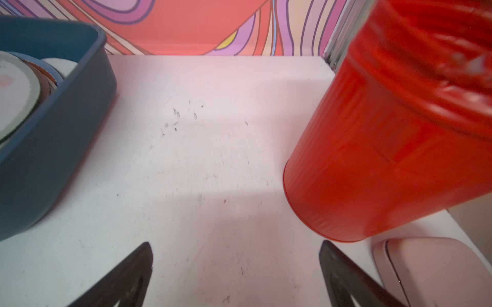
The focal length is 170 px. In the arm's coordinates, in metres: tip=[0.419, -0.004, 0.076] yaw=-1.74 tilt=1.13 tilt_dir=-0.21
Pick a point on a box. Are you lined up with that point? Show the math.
Box: at (53, 159)
Where the gripper would land if lowered straight down: (231, 267)
Error right in the picture ≈ -0.159 m
Error up in the picture ≈ 0.066 m
Picture right, in the arm's axes = (cos(yaw), sin(yaw)) = (cos(-1.74), sin(-1.74)) = (-0.168, -0.986)
Picture up, in the arm's axes = (-sin(yaw), cos(yaw)) = (0.986, -0.168)
Move = error right · picture right + error up · picture up = -0.159 · (-0.168, -0.986) + 0.066 · (0.986, -0.168) = (0.092, 0.146) m
New position = tip + move = (0.419, -0.004) + (0.092, 0.146) = (0.511, 0.142) m
Length of the move = √(0.092² + 0.146²) = 0.173 m
Lined up (within 0.02 m)? 0.173 ≥ 0.02, so no
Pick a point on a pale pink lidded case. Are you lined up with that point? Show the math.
Pale pink lidded case: at (431, 271)
Where the gripper would land if lowered straight down: (231, 267)
Error right in the picture ≈ 0.156 m
Error up in the picture ≈ -0.002 m
Picture right, in the arm's axes = (cos(yaw), sin(yaw)) = (cos(-1.74), sin(-1.74)) = (-0.168, -0.986)
Picture up, in the arm's axes = (-sin(yaw), cos(yaw)) = (0.986, -0.168)
Move = error right · picture right + error up · picture up = 0.156 · (-0.168, -0.986) + (-0.002) · (0.986, -0.168) = (-0.028, -0.153) m
New position = tip + move = (0.419, -0.004) + (-0.028, -0.153) = (0.391, -0.157) m
Length of the move = √((-0.028)² + (-0.153)²) = 0.156 m
Lined up (within 0.02 m)? 0.156 ≥ 0.02, so no
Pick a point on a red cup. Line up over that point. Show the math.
Red cup: at (385, 146)
Where the gripper would land if lowered straight down: (231, 267)
Error right in the picture ≈ 0.070 m
Error up in the picture ≈ 0.038 m
Picture right, in the arm's axes = (cos(yaw), sin(yaw)) = (cos(-1.74), sin(-1.74)) = (-0.168, -0.986)
Picture up, in the arm's axes = (-sin(yaw), cos(yaw)) = (0.986, -0.168)
Move = error right · picture right + error up · picture up = 0.070 · (-0.168, -0.986) + 0.038 · (0.986, -0.168) = (0.026, -0.075) m
New position = tip + move = (0.419, -0.004) + (0.026, -0.075) = (0.445, -0.079) m
Length of the move = √(0.026² + (-0.075)²) = 0.079 m
Already lined up (within 0.02 m)? 0.079 ≥ 0.02, so no
